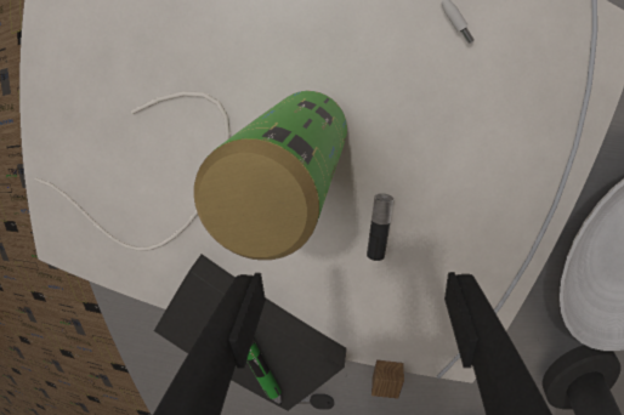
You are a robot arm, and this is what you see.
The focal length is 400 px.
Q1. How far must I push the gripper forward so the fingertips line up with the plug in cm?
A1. 14.8 centimetres

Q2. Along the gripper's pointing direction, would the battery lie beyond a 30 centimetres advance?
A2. No

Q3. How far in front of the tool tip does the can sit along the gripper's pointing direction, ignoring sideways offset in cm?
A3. 2.8 centimetres

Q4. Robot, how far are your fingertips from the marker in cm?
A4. 24.4 centimetres

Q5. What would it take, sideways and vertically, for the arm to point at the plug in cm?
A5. Right by 6.3 centimetres; up by 9.3 centimetres

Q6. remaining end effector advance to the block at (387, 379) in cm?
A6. 13.6 centimetres

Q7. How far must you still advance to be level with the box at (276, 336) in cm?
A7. 13.8 centimetres

